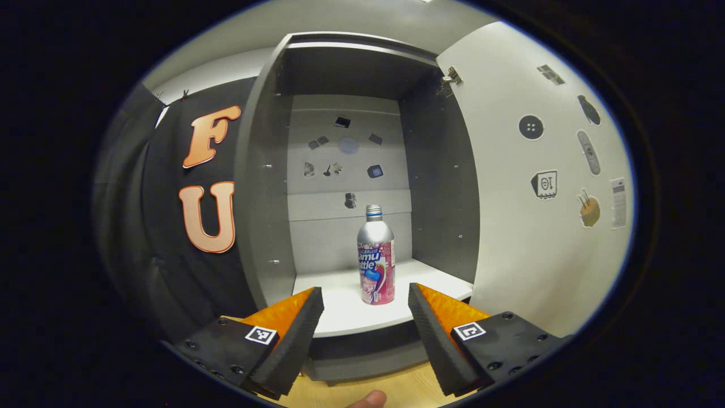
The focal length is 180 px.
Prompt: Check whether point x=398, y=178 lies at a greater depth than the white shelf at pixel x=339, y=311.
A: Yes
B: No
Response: A: Yes

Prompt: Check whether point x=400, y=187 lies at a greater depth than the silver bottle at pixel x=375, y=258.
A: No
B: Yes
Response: B: Yes

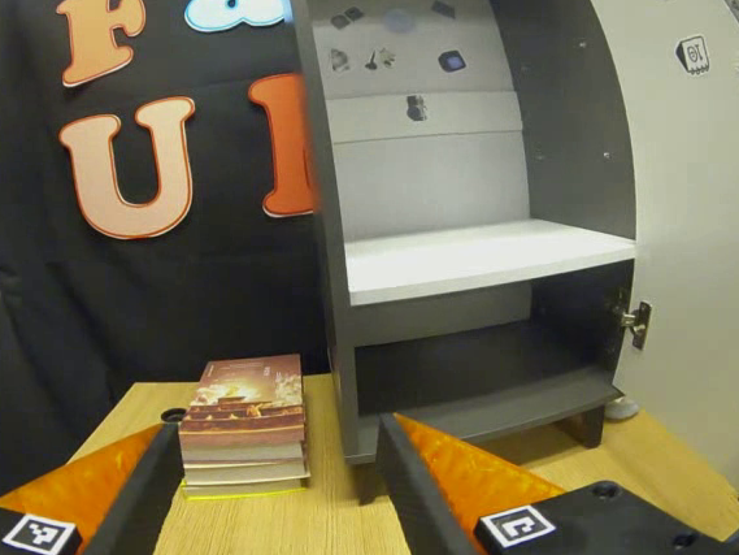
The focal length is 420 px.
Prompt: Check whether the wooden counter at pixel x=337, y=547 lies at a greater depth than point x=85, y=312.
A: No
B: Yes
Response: A: No

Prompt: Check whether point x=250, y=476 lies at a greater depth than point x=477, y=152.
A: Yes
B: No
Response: B: No

